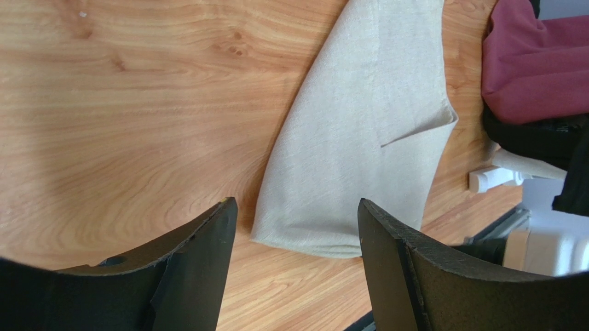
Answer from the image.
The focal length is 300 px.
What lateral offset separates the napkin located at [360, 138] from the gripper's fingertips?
Right 0.059 m.
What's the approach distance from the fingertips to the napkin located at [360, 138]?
0.127 m.
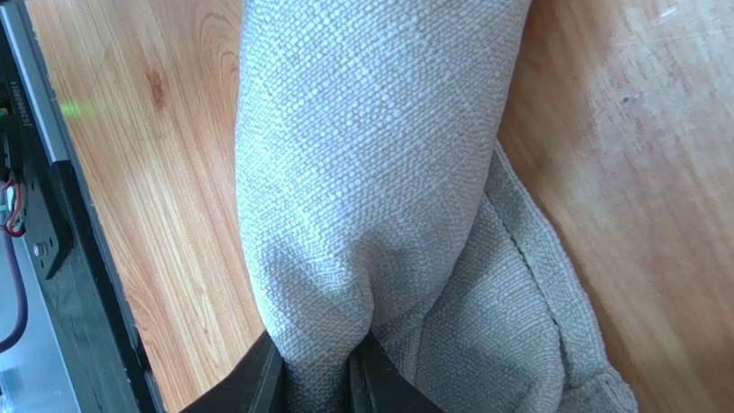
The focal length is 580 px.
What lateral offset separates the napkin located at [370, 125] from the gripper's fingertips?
Right 0.010 m.
